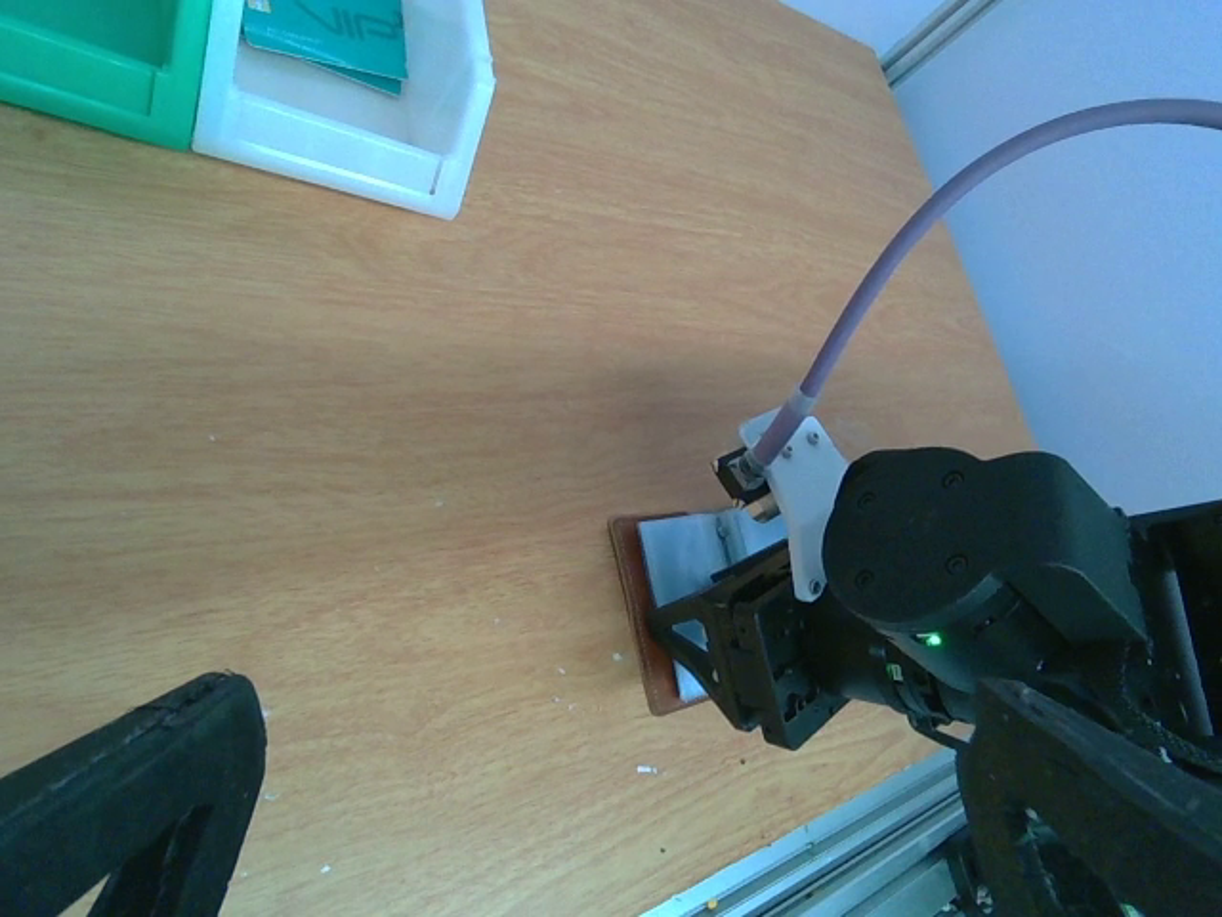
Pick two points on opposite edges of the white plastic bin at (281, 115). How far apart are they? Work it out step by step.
Physical size ≈ 12.1 cm
Edges: (205, 70), (486, 112)
Apparent size = √((486 − 205)² + (112 − 70)²) = 284 px
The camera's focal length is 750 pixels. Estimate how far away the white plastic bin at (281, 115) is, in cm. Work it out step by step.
Distance = focal length × physical size / apparent size = 750 × 12.1 / 284 = 32.0 cm
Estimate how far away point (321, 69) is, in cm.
39.6
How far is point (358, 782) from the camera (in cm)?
28.9
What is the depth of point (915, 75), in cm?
88.2
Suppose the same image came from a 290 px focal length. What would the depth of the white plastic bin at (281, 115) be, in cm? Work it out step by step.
Distance = focal length × physical size / apparent size = 290 × 12.1 / 284 = 12.4 cm
